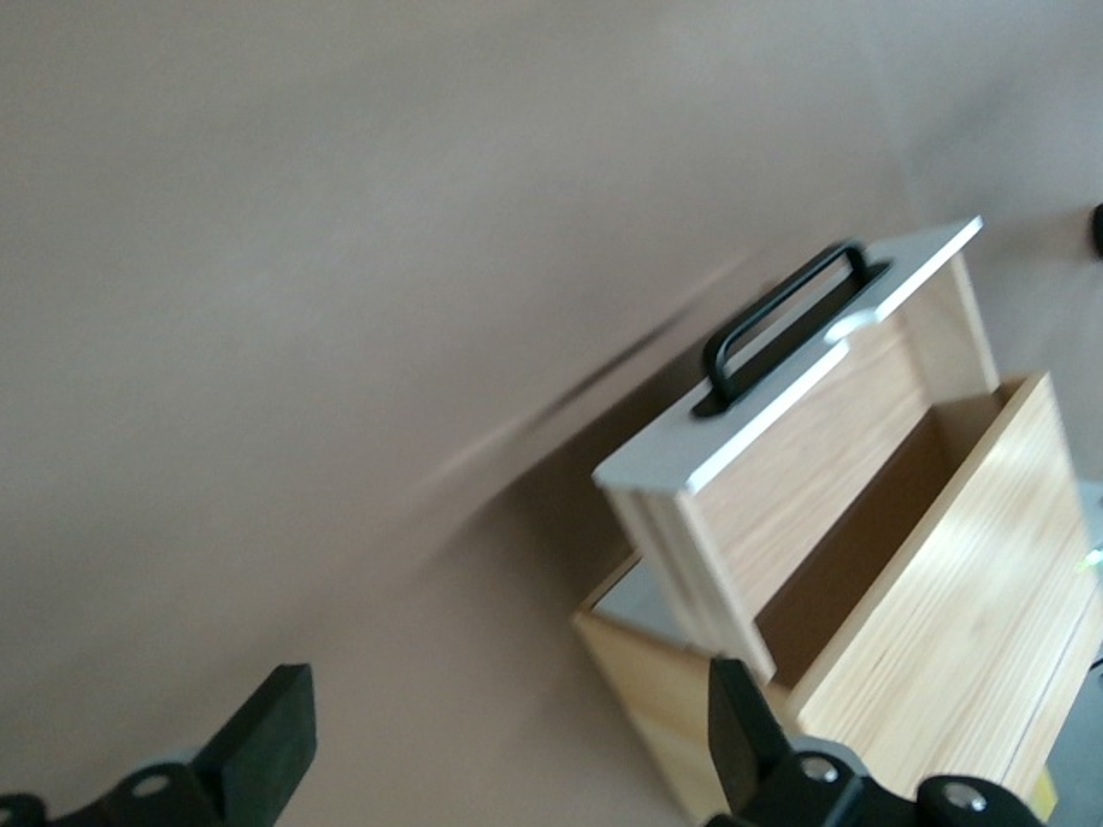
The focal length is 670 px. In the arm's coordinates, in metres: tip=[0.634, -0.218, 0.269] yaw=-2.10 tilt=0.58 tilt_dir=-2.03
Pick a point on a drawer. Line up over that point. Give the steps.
Drawer: at (809, 448)
Spot straight below the gripper: (288, 512)
Error right in the picture: about 0.328 m
Error up in the picture: about 0.023 m
Picture right, in the arm's axes = (cos(yaw), sin(yaw)) = (cos(-2.10), sin(-2.10)) = (-0.505, -0.863)
Picture up, in the arm's axes = (-sin(yaw), cos(yaw)) = (0.863, -0.505)
Move = error right * picture right + error up * picture up = 0.328 * (-0.505, -0.863) + 0.023 * (0.863, -0.505) = (-0.146, -0.295) m
Target = tip + move = (0.634, -0.218) + (-0.146, -0.295) = (0.488, -0.513) m
Distance to move = sqrt((-0.146)^2 + (-0.295)^2) = 0.329 m
Already lined up (within 0.02 m)? 0.329 >= 0.02, so no
